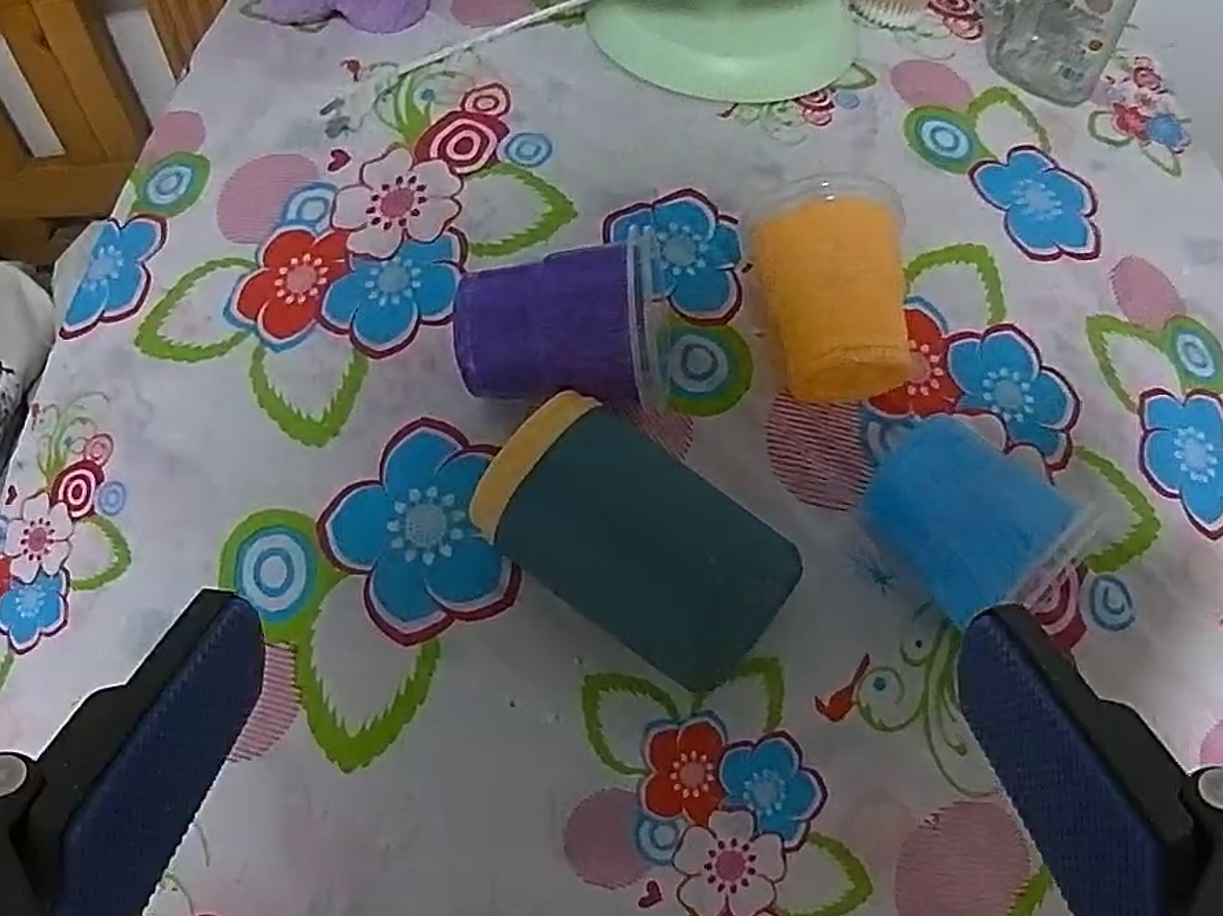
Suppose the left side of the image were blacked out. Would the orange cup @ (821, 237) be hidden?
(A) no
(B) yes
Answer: (A)
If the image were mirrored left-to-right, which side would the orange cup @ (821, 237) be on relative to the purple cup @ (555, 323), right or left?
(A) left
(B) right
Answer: (A)
